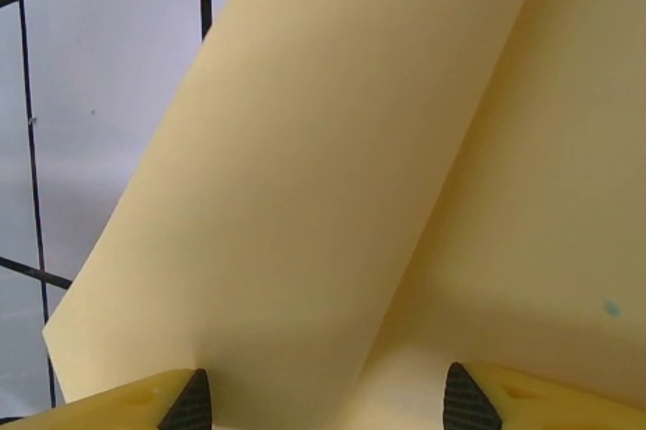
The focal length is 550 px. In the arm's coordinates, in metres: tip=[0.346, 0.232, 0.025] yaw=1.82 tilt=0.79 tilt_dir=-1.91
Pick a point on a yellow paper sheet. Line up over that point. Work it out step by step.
Yellow paper sheet: pixel (251, 256)
Going straight down, the gripper lands at: (330, 394)
Gap right in the picture ~ -0.011 m
Gap up in the picture ~ 0.023 m
Picture right, in the arm's axes = (cos(yaw), sin(yaw)) = (cos(1.82), sin(1.82)) = (-0.247, 0.969)
Picture up, in the arm's axes = (-sin(yaw), cos(yaw)) = (-0.969, -0.247)
Move = gap right * picture right + gap up * picture up = -0.011 * (-0.247, 0.969) + 0.023 * (-0.969, -0.247) = (-0.020, -0.016) m
New position = tip + move = (0.346, 0.232) + (-0.020, -0.016) = (0.326, 0.216) m
Distance to move = sqrt((-0.020)**2 + (-0.016)**2) = 0.026 m
Lined up before moving (within 0.02 m)? 0.026 >= 0.02, so no
